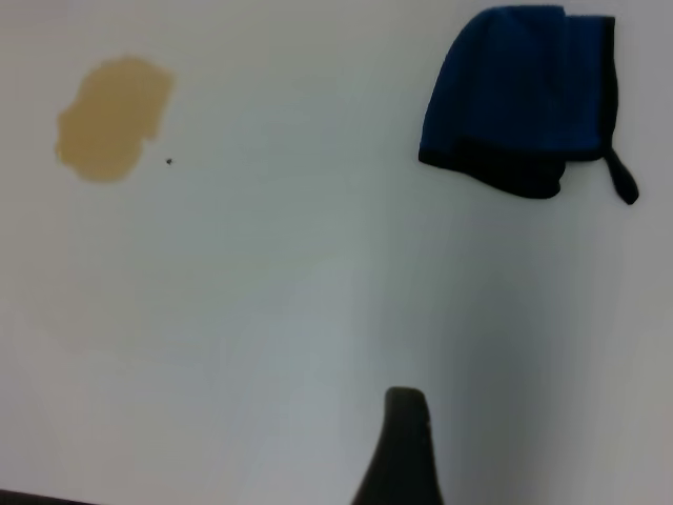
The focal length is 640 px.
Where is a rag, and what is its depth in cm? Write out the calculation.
Location: (521, 91)
Endpoints: (432, 95), (617, 106)
Size in pixels = √((617 - 432)² + (106 - 95)²) = 185 px
Physical size ≈ 13.0 cm
Distance from the camera = focal length × physical size / size in pixels = 640 × 13.0 / 185 = 45.0 cm
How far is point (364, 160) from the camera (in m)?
0.466
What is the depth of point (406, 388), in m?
0.445
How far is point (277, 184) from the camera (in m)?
0.468
